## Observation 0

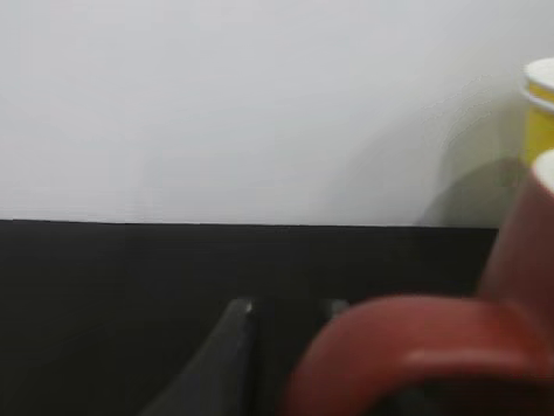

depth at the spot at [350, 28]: 23 cm
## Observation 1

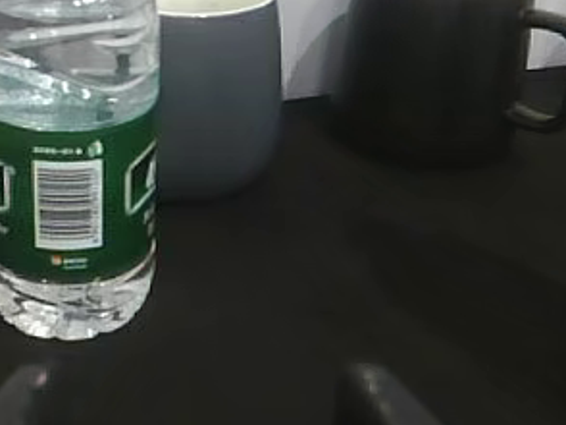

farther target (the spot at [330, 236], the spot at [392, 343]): the spot at [330, 236]
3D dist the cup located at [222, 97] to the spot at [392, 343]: 12 cm
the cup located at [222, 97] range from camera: 37 cm
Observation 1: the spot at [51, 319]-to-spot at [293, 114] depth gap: 19 cm
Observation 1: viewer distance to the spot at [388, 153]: 44 cm
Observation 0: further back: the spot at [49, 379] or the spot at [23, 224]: the spot at [23, 224]
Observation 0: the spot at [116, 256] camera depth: 25 cm
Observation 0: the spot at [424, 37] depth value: 23 cm
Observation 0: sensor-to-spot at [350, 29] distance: 23 cm
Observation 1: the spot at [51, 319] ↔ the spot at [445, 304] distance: 14 cm
